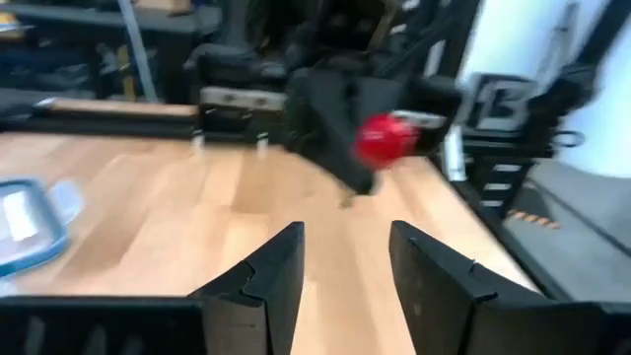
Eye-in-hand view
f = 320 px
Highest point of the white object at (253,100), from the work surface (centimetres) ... 19
